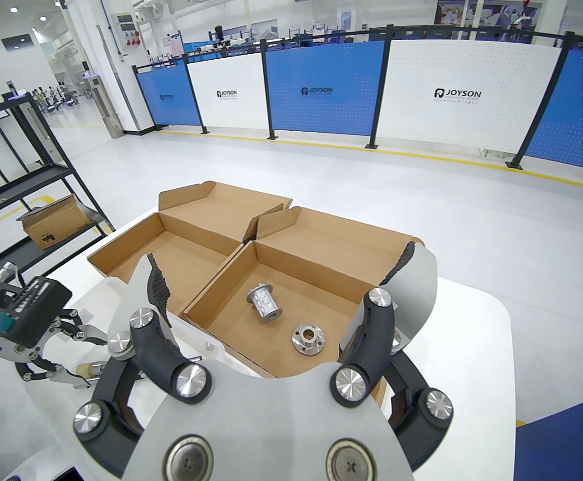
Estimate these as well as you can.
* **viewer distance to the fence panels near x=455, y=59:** 2.1 metres.
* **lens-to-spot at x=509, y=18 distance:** 2.1 metres.
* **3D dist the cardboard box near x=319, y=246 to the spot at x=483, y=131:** 3.0 metres.
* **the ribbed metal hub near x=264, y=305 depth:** 0.4 metres.
